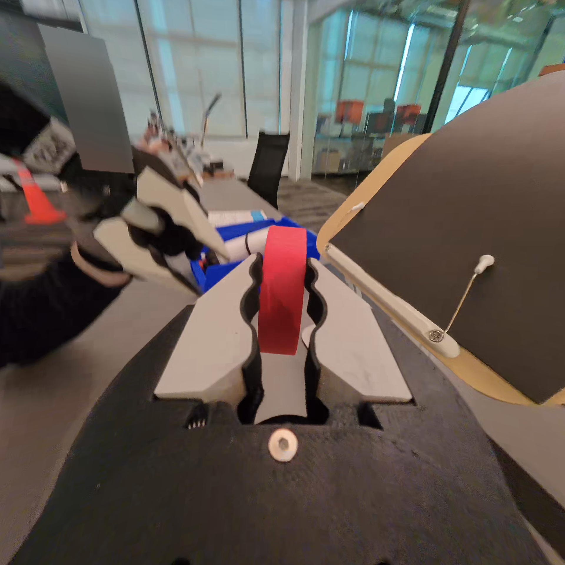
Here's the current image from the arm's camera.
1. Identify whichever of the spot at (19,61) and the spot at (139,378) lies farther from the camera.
The spot at (19,61)
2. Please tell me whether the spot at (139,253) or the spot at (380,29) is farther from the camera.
The spot at (380,29)
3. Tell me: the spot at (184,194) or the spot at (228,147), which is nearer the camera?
The spot at (184,194)
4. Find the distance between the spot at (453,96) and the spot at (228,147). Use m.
4.19m
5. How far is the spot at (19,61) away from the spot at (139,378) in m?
4.11m
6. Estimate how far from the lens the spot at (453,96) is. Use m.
4.24m
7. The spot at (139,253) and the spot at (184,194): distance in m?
0.06m
